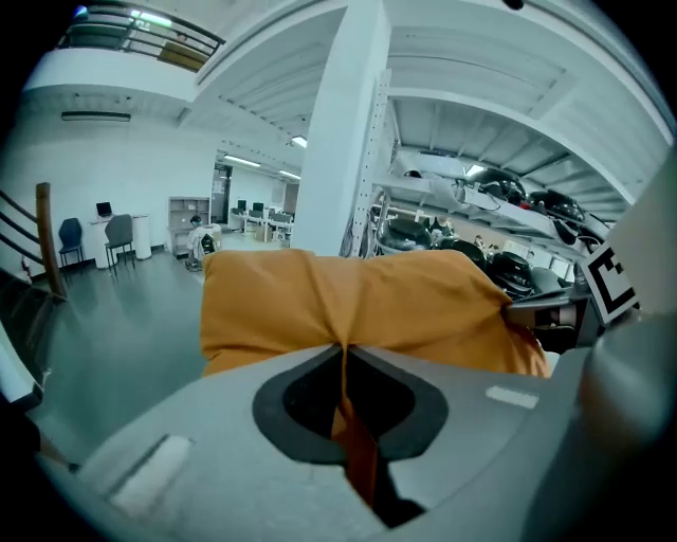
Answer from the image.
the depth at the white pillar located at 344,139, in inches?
Around 19.9 inches.
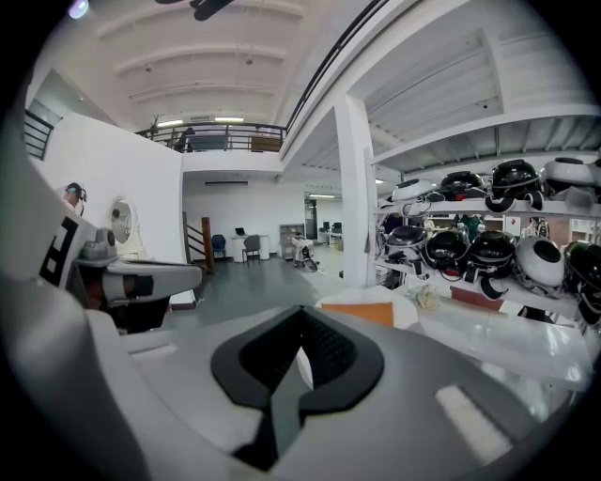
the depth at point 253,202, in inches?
Around 166.1 inches.
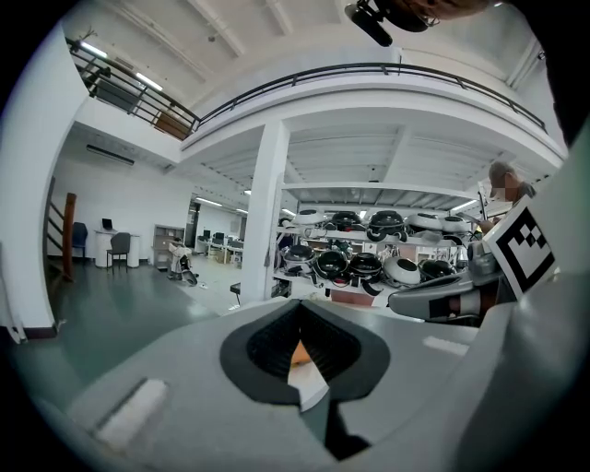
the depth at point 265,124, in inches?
Around 53.4 inches.
